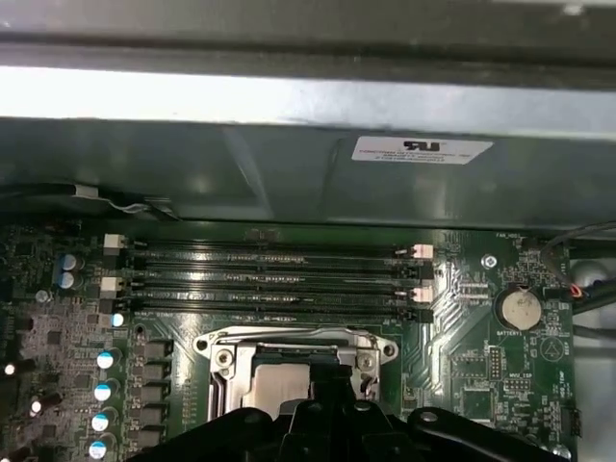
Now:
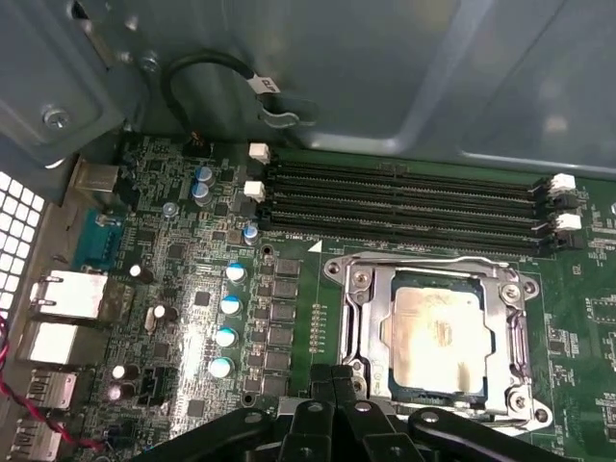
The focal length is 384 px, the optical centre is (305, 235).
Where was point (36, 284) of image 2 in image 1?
out of view
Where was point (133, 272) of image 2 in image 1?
[8, 371]
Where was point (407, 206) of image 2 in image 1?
[272, 279]
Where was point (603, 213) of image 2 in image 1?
[472, 266]
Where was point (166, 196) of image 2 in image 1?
[39, 282]
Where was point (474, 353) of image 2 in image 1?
hidden
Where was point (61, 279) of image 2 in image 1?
out of view
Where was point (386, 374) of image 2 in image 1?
hidden
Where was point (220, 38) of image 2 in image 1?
[19, 176]
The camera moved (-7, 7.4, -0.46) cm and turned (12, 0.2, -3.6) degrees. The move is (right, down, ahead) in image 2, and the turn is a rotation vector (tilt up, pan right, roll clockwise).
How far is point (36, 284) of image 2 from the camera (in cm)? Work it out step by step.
Match in image 1: out of view, so can't triangulate
Depth ≈ 14.3 cm
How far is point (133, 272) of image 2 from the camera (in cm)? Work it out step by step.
Match in image 1: (8, 371)
Lens distortion: small
With the camera's turn undone = (8, 371) rotated by (-12, -0.2, 3.6) degrees = (-35, 449)
Shift in y = 449 − 272 = 177 px
Pixels from centre = 449 − 235 = 214 px
Depth = (focal length × move down − pixels from centre × move ahead) ÷ shift = (384 × 7.4 − 214 × (-0.46)) ÷ 177 = (2841.6 − (-98.44)) ÷ 177 = 2940.04 ÷ 177 = 16.6 cm
